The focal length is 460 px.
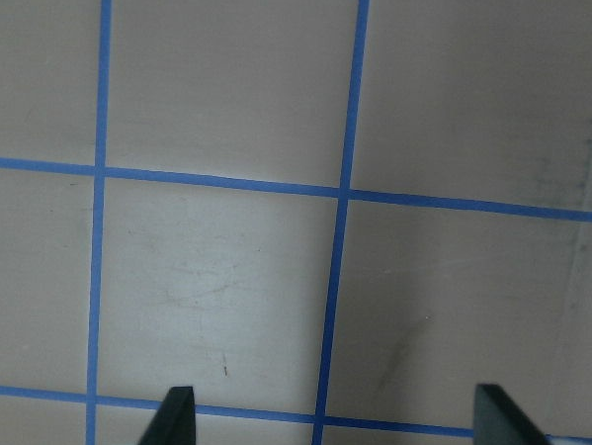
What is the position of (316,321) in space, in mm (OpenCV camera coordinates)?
(21, 102, 470)

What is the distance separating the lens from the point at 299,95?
442 millimetres

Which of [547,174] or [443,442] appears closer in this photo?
[547,174]

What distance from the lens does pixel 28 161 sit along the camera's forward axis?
1.499 ft

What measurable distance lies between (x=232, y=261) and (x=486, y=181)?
0.265 meters

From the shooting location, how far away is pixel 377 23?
1.417ft

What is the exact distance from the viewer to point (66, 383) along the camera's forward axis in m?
0.485

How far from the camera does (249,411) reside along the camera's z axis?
1.586 ft

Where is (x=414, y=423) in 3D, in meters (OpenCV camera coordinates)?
(0.126, 0.214, 0.481)

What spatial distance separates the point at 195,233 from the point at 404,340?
0.790 feet

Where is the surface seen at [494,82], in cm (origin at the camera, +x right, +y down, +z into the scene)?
(19.0, -13.4, 43.5)

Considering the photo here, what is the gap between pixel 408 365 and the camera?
47.3 centimetres

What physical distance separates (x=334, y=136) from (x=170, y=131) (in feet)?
0.526

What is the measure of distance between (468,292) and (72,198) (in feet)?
1.345

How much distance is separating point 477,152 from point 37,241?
449 millimetres

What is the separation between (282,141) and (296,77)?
62mm

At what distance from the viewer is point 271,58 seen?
0.439 meters

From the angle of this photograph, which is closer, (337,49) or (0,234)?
(337,49)

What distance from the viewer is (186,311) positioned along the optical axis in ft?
1.549

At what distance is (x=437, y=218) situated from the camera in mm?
453
